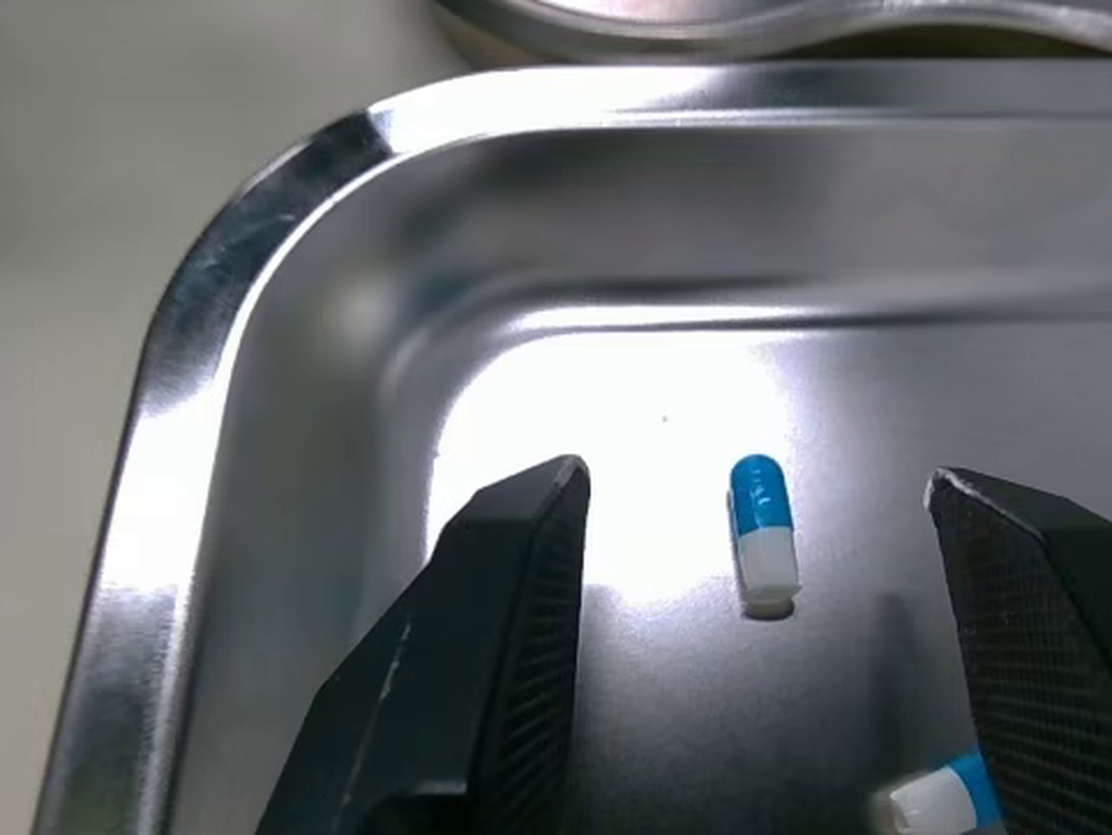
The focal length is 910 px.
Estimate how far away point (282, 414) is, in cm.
11.3
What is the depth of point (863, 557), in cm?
12.6
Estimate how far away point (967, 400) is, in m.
0.138
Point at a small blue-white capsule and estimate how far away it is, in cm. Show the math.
Location: (755, 485)
Endpoints: (753, 455), (773, 606)
Apparent size = sqrt((773 - 753)^2 + (606 - 455)^2) = 152 px
Physical size ≈ 2.1 cm
Distance = focal length * physical size / apparent size = 910 * 2.1 / 152 = 12.6 cm
